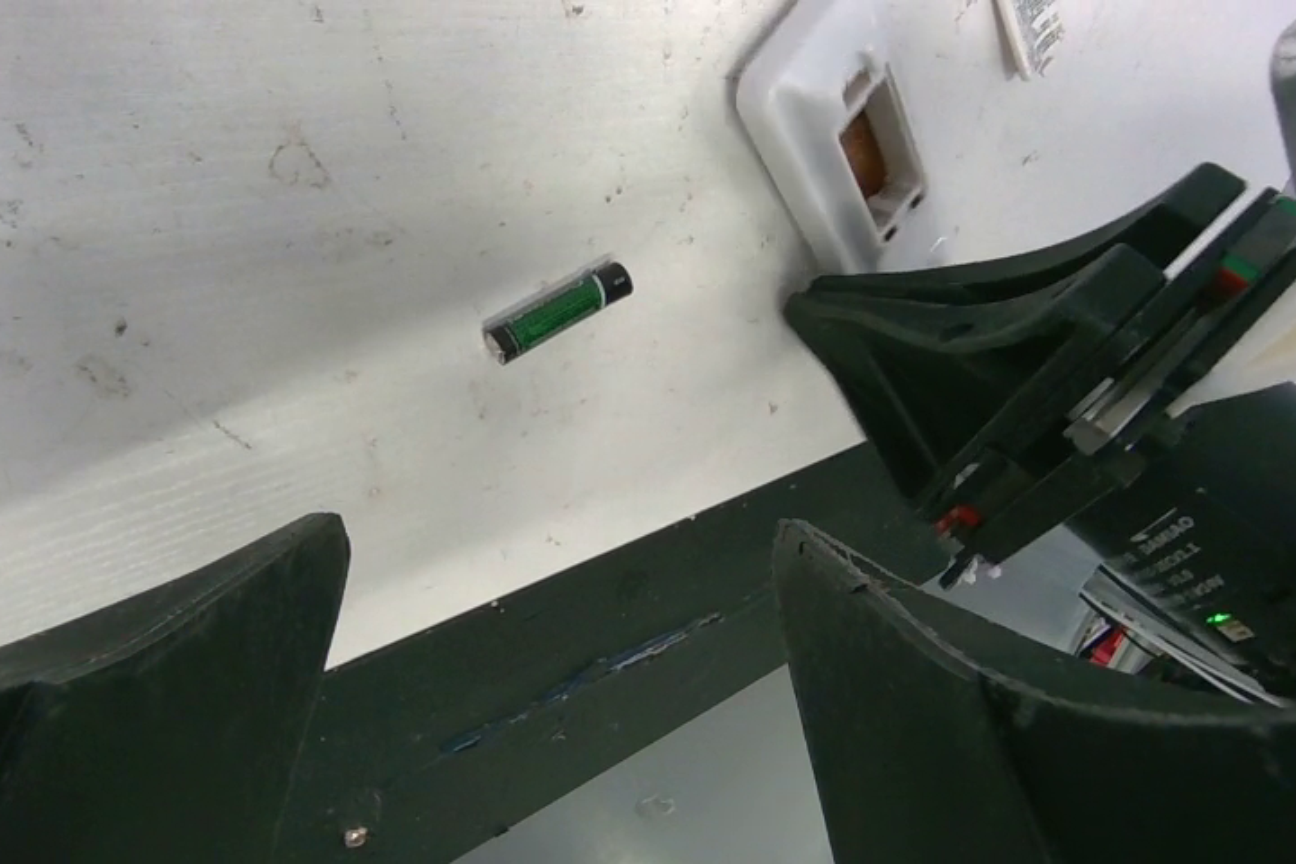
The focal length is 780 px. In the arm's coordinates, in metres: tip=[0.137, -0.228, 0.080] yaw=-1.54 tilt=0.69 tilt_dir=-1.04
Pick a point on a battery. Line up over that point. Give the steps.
Battery: at (569, 301)
Spot straight below the gripper: (400, 380)
Error right in the image ≈ 0.046 m
Error up in the image ≈ 0.013 m
Image right, in the arm's axes = (cos(yaw), sin(yaw)) = (cos(-1.54), sin(-1.54)) = (0.031, -1.000)
Image up, in the arm's axes = (-sin(yaw), cos(yaw)) = (1.000, 0.031)
Move = error right × image right + error up × image up = 0.046 × (0.031, -1.000) + 0.013 × (1.000, 0.031) = (0.014, -0.046) m
Target = tip + move = (0.137, -0.228) + (0.014, -0.046) = (0.151, -0.274) m
Distance to move = √(0.014² + (-0.046)²) = 0.048 m
Lined up to begin with (within 0.02 m)? 0.048 ≥ 0.02, so no
